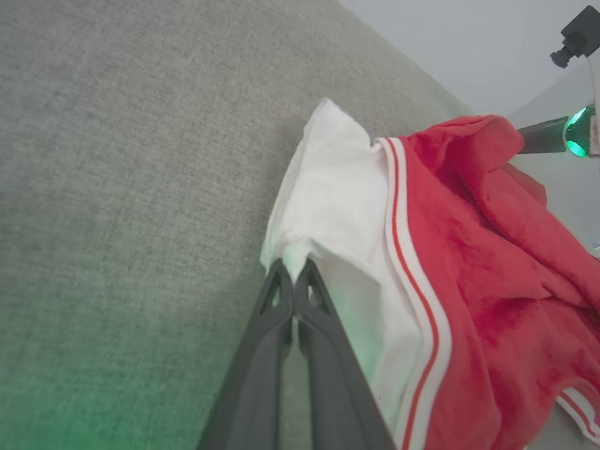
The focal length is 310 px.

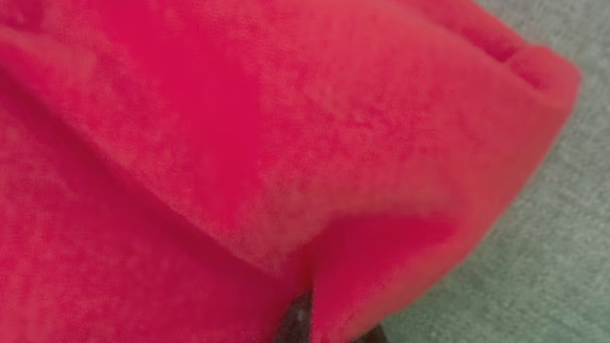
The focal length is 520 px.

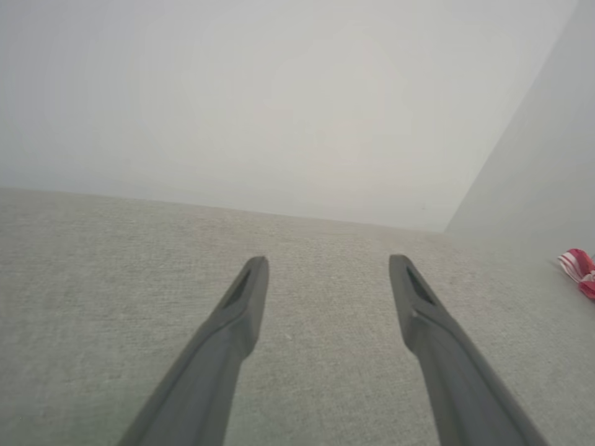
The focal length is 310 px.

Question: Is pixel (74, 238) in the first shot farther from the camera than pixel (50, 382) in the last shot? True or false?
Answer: False.

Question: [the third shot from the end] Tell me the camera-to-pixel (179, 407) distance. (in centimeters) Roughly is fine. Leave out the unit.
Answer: 9

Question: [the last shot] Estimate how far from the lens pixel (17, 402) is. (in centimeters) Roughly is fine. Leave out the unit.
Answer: 13

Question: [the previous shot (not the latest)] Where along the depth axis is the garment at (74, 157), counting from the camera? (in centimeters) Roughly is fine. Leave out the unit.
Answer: 11

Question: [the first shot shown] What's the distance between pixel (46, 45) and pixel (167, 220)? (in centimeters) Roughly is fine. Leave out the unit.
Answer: 7

